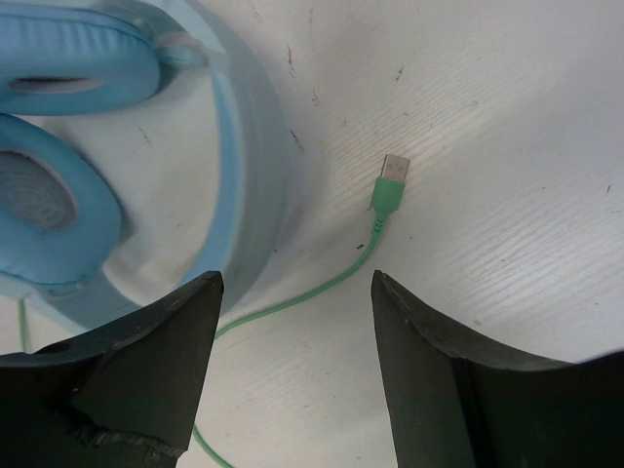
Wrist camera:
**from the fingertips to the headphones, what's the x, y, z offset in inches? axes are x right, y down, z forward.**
(-3.8, -3.6, 0.4)

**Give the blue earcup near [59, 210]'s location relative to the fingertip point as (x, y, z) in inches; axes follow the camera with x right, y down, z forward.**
(-5.4, -1.3, 2.6)

